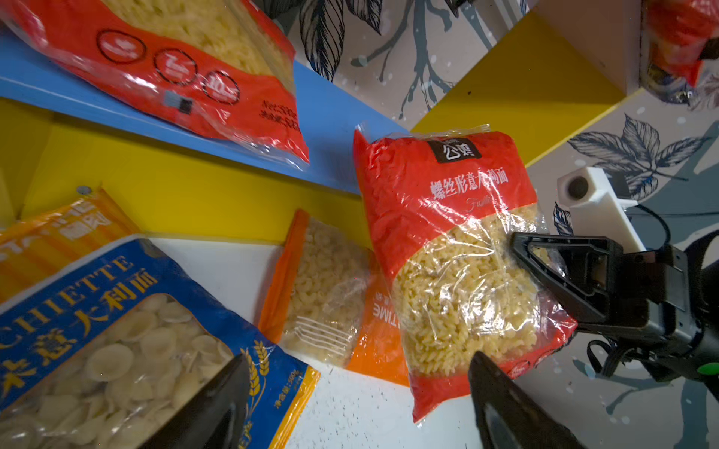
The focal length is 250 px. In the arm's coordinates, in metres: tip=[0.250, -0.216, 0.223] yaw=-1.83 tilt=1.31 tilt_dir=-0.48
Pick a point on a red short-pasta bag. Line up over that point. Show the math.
Red short-pasta bag: pixel (448, 191)
Going straight down, the gripper lands at: (211, 422)
Error right in the picture: about 0.073 m
Error up in the picture: about 0.124 m
Picture right, in the arm's axes = (cos(yaw), sin(yaw)) = (cos(-1.83), sin(-1.83)) = (-0.256, -0.967)
Picture up, in the arm's axes = (-sin(yaw), cos(yaw)) = (0.967, -0.256)
Move = error right * picture right + error up * picture up = 0.073 * (-0.256, -0.967) + 0.124 * (0.967, -0.256) = (0.101, -0.102) m
New position = tip + move = (0.250, -0.216) + (0.101, -0.102) = (0.351, -0.318) m
Distance to move = sqrt(0.101^2 + (-0.102)^2) = 0.144 m
Lined up before the move (within 0.02 m)? 0.144 >= 0.02, so no
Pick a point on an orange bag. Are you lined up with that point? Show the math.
Orange bag: pixel (328, 317)
Going straight down, the gripper lands at: (211, 422)
Error right in the picture: about 0.098 m
Error up in the picture: about 0.104 m
Picture right, in the arm's axes = (cos(yaw), sin(yaw)) = (cos(-1.83), sin(-1.83)) = (-0.256, -0.967)
Picture up, in the arm's axes = (-sin(yaw), cos(yaw)) = (0.967, -0.256)
Move = error right * picture right + error up * picture up = 0.098 * (-0.256, -0.967) + 0.104 * (0.967, -0.256) = (0.075, -0.121) m
New position = tip + move = (0.250, -0.216) + (0.075, -0.121) = (0.325, -0.337) m
Distance to move = sqrt(0.075^2 + (-0.121)^2) = 0.142 m
Lined up (within 0.02 m)? 0.142 >= 0.02, so no
